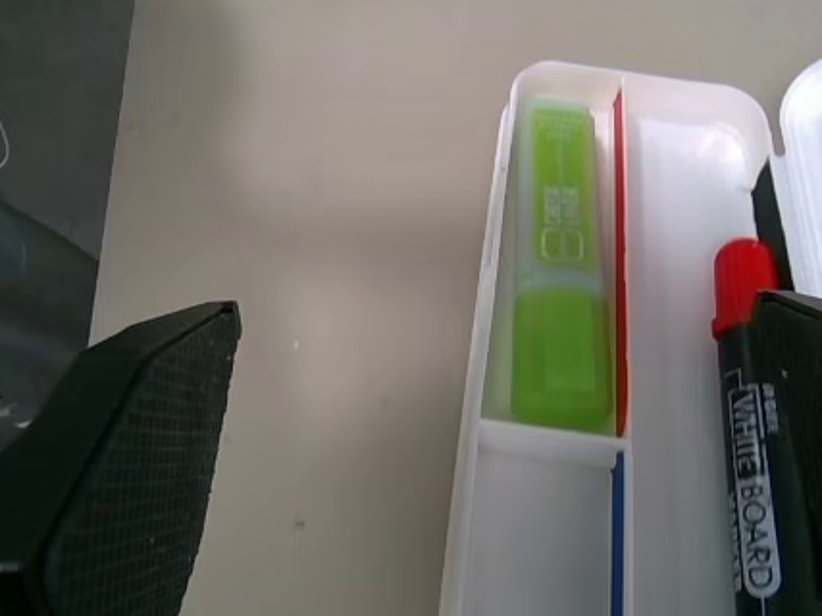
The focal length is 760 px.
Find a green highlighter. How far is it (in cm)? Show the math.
Location: (561, 335)
Edge pixels: (516, 265), (601, 265)
Size in the image = 601 − 516 = 85 px
Actual size ≈ 2.4 cm
Depth = focal length × actual size / size in the image = 760 × 2.4 / 85 = 21.5 cm
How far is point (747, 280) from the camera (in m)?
0.213
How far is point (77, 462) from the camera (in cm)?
6.1
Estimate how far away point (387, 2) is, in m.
0.312
